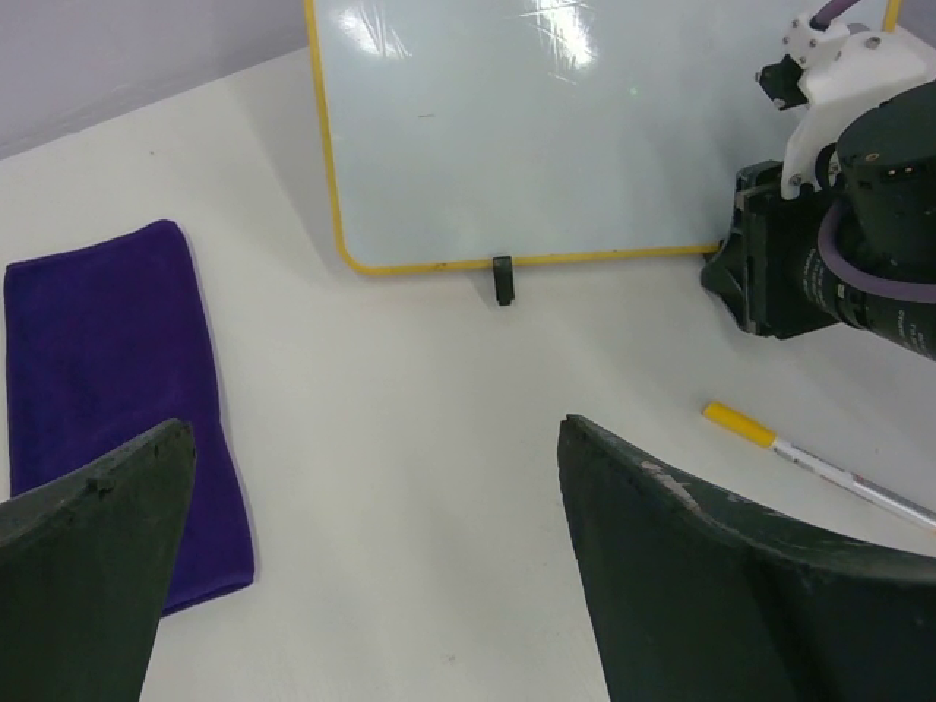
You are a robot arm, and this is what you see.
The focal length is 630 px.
In the pointing direction, the distance still to close between the jaws and the bright yellow clip cap at pixel [718, 413] is 14.4 cm.
The side-to-side move that centers the gripper on the bright yellow clip cap at pixel [718, 413] is 21.9 cm to the right.
